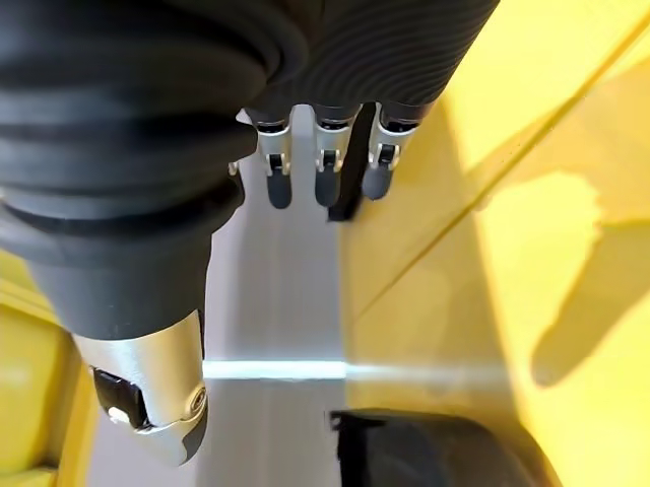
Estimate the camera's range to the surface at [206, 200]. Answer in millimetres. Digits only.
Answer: 62
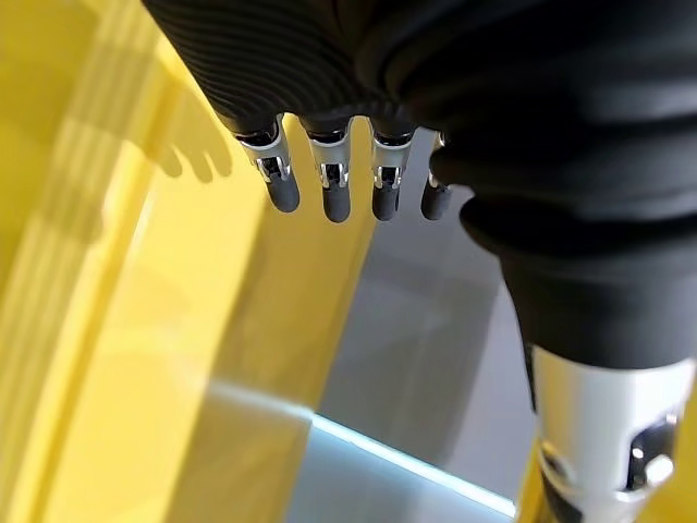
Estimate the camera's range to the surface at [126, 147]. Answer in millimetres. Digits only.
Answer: 146
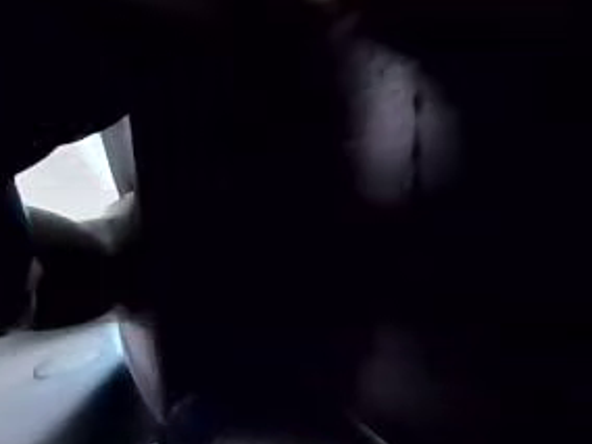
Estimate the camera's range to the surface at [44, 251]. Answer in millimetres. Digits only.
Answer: 121
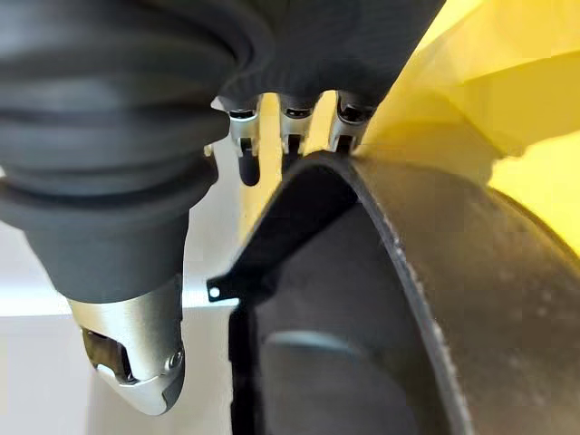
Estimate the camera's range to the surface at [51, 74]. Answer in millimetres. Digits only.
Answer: 39
